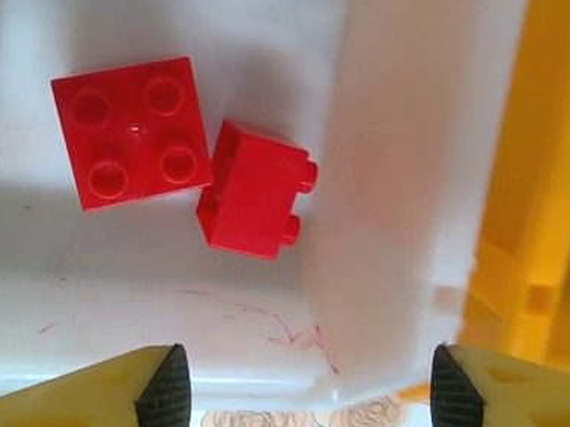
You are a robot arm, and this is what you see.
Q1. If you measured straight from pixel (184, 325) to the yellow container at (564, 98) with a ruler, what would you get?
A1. 0.113m.

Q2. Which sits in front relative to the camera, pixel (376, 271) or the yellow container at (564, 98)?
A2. The yellow container at (564, 98).

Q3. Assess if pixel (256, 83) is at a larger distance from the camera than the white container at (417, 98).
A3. Yes.

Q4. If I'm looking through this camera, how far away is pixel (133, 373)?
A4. 0.082m.

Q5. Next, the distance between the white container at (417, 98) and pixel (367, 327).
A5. 0.056m.

